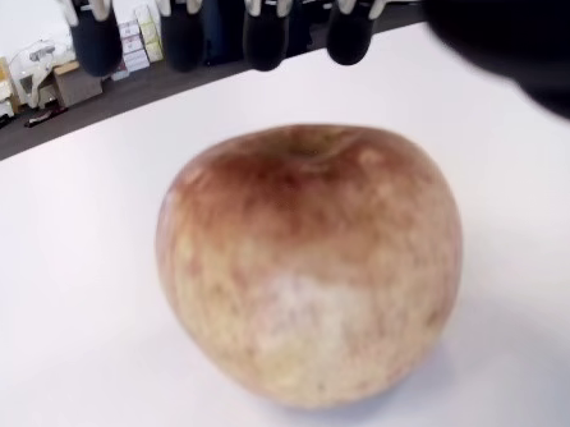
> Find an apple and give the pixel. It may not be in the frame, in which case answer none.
(308, 261)
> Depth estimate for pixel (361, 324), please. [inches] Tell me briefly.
Roughly 4.0 inches from the viewpoint.
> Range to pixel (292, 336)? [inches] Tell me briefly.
Roughly 4.0 inches from the viewpoint.
